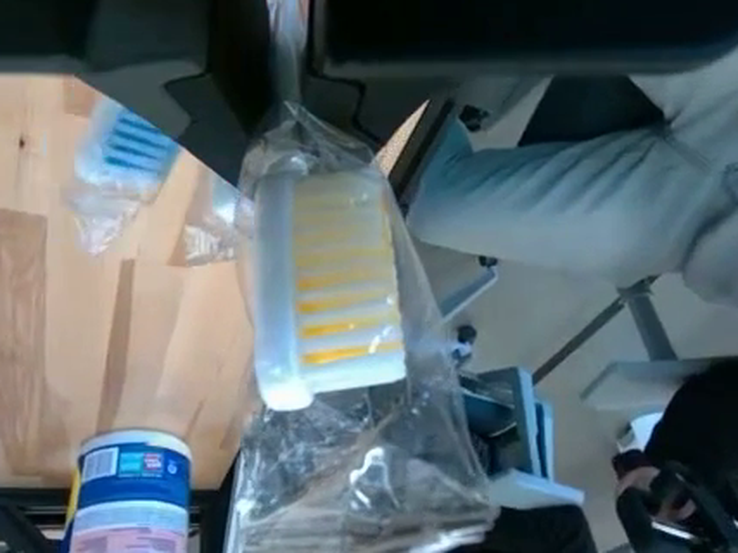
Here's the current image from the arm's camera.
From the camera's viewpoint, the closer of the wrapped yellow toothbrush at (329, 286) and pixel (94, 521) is the wrapped yellow toothbrush at (329, 286).
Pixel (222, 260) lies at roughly 37.2 cm from the camera.
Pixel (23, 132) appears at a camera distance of 28.0 cm.
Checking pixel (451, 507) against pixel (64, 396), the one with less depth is pixel (451, 507).
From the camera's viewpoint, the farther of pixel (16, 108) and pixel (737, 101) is pixel (737, 101).
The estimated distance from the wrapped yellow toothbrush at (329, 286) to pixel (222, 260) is 31.3 cm.
